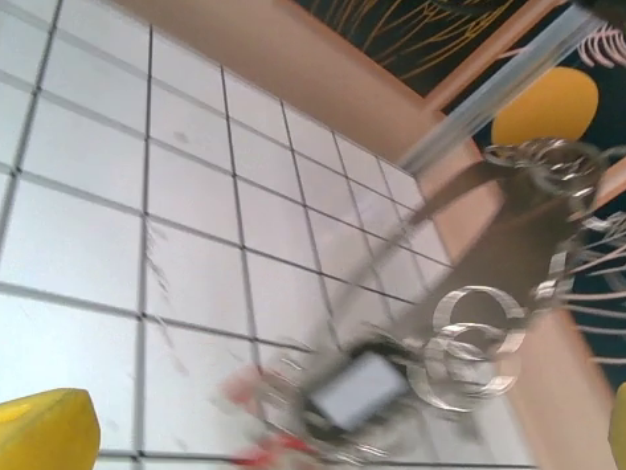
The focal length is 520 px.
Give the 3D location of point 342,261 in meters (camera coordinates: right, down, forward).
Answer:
(0.035, 0.031, 0.612)

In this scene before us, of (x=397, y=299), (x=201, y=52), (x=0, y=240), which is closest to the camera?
(x=0, y=240)

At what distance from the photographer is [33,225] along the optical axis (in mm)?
378

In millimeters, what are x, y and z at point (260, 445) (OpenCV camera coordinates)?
(-39, 155, 391)

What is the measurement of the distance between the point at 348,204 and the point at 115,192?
1.108 ft

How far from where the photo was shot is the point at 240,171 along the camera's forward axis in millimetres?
586

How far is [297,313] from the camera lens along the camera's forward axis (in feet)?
1.66

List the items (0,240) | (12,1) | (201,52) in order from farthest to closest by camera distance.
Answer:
1. (201,52)
2. (12,1)
3. (0,240)

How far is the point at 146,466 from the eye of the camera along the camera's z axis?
330 mm

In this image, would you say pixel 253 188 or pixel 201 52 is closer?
pixel 253 188

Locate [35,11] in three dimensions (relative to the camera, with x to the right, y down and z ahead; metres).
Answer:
(-0.270, -0.218, 0.515)

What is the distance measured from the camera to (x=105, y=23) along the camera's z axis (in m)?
0.58

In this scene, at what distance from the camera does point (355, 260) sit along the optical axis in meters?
0.63

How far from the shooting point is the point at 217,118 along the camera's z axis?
0.62 m

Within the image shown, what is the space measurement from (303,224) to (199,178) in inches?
5.30

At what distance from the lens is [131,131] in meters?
0.50

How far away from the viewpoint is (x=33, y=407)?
0.09 m

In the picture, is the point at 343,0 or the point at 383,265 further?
the point at 343,0

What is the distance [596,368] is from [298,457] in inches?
17.28

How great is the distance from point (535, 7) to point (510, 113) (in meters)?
0.17

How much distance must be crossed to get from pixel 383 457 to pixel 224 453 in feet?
0.54

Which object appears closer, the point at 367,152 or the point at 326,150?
the point at 326,150

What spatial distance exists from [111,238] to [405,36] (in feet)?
1.84
